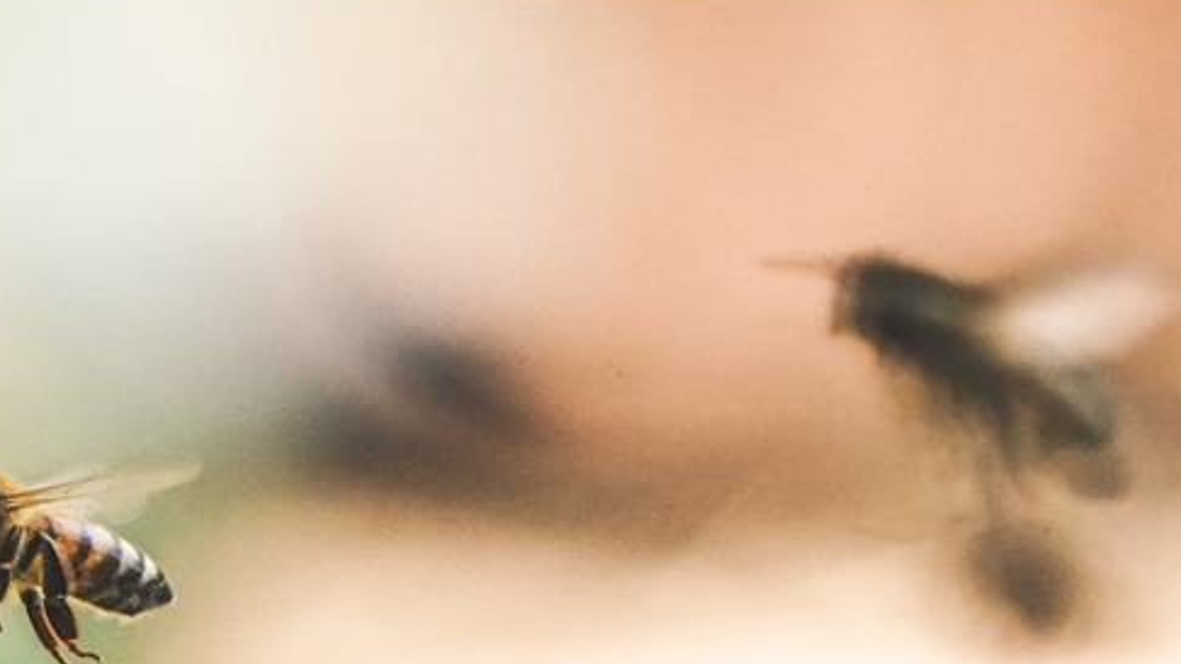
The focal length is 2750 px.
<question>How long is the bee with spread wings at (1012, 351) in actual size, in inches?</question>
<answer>~0.6 inches.</answer>
